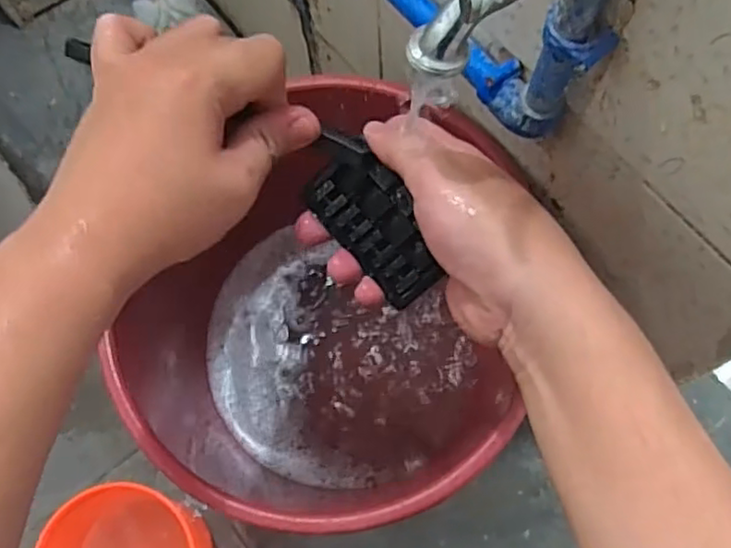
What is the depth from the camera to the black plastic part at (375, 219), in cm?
36.4
